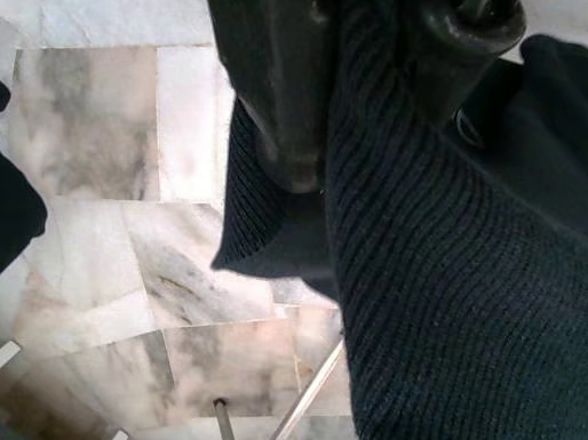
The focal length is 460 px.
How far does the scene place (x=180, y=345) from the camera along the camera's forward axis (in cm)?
111.1

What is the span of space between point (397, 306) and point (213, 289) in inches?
38.18

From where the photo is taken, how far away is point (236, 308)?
1017 mm

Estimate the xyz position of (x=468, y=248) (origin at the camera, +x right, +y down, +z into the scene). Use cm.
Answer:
(2.6, 0.4, 6.7)

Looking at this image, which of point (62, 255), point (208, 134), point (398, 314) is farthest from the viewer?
point (62, 255)

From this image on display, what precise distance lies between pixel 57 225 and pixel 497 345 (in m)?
1.10

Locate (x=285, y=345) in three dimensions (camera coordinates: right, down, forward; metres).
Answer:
(-0.018, 0.285, 1.033)

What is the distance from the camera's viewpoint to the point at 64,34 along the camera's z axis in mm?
825

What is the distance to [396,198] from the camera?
0.196ft

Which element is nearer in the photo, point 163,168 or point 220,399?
point 163,168

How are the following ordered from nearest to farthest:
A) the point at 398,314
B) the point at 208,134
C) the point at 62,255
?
the point at 398,314, the point at 208,134, the point at 62,255

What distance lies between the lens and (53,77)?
867 millimetres

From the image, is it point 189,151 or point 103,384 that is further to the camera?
point 103,384

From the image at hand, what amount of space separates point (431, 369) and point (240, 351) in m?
1.05

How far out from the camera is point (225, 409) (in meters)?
1.12

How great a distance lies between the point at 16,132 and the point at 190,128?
37.9 centimetres

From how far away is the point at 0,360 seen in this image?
3.955 feet

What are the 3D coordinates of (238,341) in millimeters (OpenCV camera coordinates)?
(-126, 280, 1061)

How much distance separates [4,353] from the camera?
1219 mm

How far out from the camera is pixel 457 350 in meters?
0.07

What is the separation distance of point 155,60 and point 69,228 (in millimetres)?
444

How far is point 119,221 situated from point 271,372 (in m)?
0.49

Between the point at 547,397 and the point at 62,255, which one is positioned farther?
the point at 62,255
